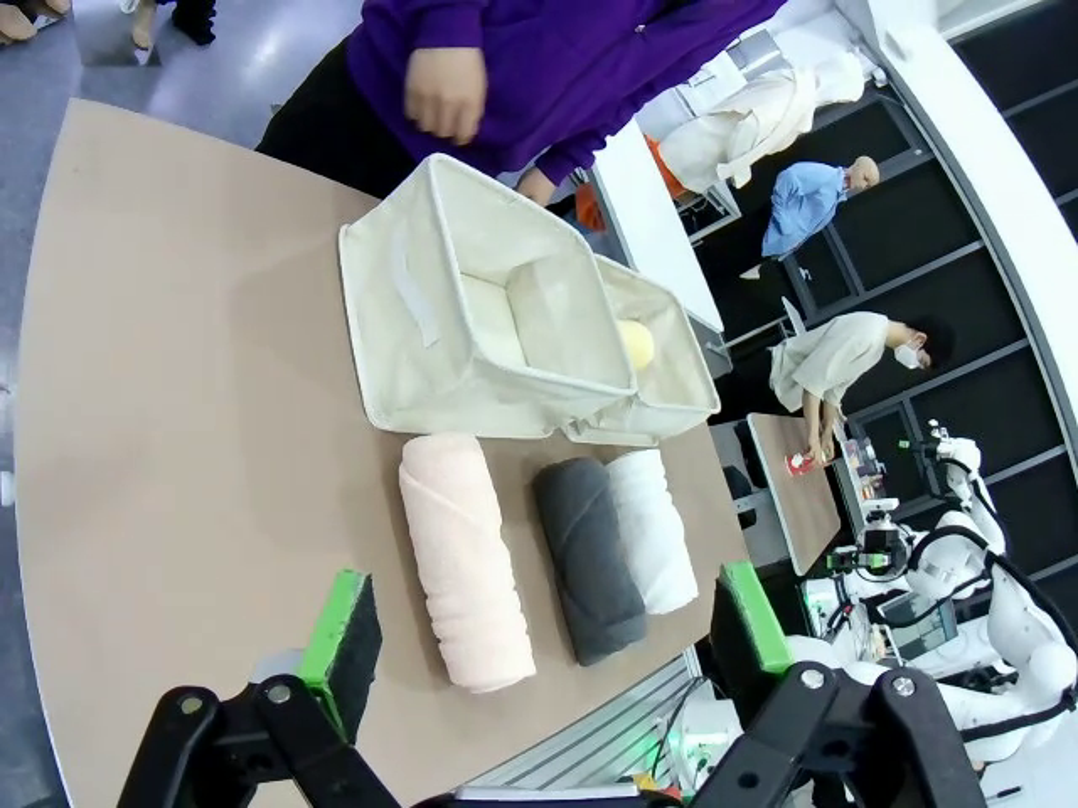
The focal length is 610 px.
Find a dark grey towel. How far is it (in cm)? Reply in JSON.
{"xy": [600, 598], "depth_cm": 60.4}
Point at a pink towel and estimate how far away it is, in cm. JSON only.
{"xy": [447, 489], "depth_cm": 48.9}
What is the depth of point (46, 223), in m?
0.325
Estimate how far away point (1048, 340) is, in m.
3.138
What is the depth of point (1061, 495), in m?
3.048
